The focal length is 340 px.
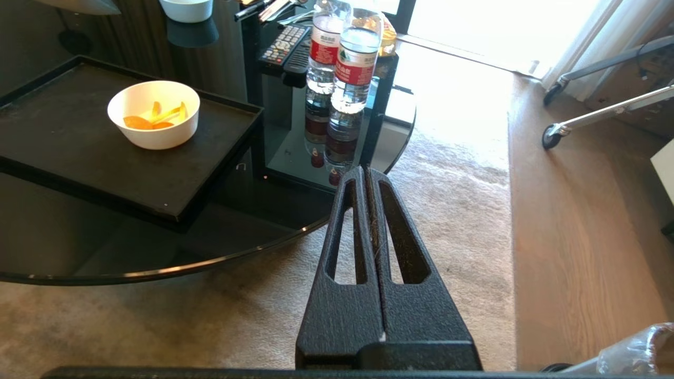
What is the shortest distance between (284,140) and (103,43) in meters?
0.44

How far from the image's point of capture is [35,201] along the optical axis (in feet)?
1.33

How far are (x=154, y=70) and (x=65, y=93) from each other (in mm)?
143

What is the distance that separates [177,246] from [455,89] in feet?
4.93

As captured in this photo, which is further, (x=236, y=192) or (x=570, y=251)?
(x=570, y=251)

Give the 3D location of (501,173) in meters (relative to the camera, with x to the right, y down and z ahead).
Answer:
(0.592, -0.064, 1.244)

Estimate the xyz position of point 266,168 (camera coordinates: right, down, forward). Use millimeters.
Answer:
(-107, -32, 498)

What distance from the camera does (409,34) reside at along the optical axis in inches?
76.60

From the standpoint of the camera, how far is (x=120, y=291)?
776mm

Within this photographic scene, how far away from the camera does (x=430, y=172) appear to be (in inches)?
47.16

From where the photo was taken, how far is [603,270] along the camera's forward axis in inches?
41.17

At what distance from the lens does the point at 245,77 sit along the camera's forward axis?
2.134ft

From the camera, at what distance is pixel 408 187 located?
1.13 metres

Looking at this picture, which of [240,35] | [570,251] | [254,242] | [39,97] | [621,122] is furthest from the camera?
[621,122]

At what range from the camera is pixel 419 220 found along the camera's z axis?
1.05 m

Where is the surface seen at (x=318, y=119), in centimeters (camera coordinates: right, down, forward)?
(-3.8, -12.5, 59.5)

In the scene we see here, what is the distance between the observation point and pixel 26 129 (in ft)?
1.56

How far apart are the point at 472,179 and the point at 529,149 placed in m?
0.37

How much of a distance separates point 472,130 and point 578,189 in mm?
446

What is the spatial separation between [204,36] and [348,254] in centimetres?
63.6

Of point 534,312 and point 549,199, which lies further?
point 549,199

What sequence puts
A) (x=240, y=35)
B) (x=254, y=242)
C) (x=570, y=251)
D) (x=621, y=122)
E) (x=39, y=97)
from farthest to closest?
(x=621, y=122)
(x=570, y=251)
(x=240, y=35)
(x=39, y=97)
(x=254, y=242)

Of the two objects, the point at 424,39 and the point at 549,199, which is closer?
the point at 549,199
